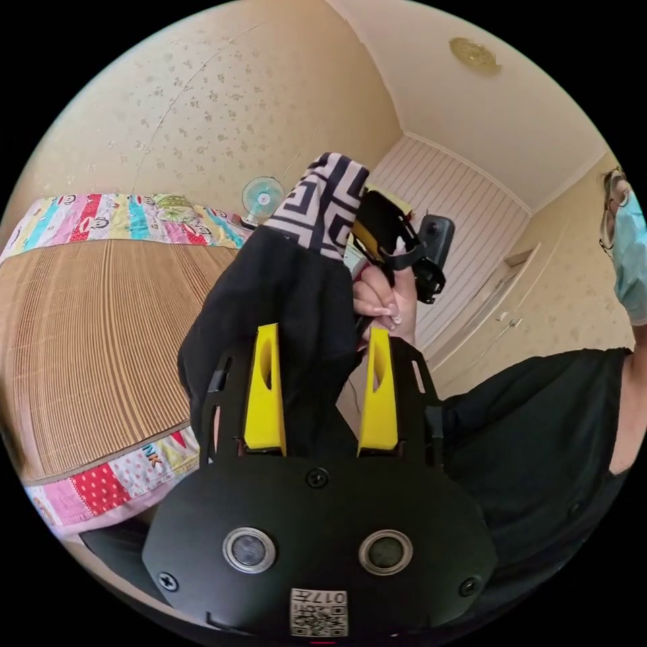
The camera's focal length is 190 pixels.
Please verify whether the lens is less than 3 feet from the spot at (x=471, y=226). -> no
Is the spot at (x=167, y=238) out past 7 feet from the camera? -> no
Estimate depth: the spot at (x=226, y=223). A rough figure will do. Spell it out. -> five feet
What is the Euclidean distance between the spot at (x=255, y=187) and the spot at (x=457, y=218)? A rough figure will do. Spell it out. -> ten feet
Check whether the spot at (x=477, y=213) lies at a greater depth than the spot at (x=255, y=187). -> yes
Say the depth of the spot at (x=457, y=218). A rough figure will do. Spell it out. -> seven feet
